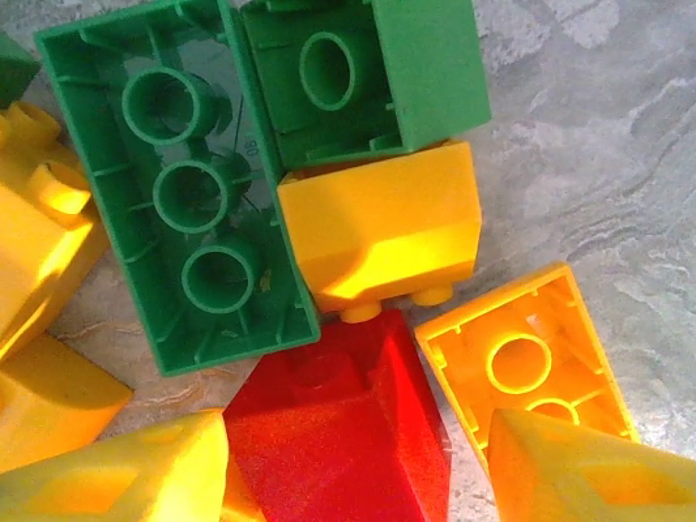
So how far away from us is the spot at pixel (43, 496) in this picture? Maybe 0.065 metres.
Depth-wise, which is further back, the spot at pixel (674, 420) or the spot at pixel (495, 296)? The spot at pixel (674, 420) is more distant.
From this vantage point, how far off is the red brick at (344, 443)? That's 0.088 metres.
Report the point-to-point distance between the spot at pixel (90, 510) and the red brick at (344, 443). That's roughly 0.039 metres.
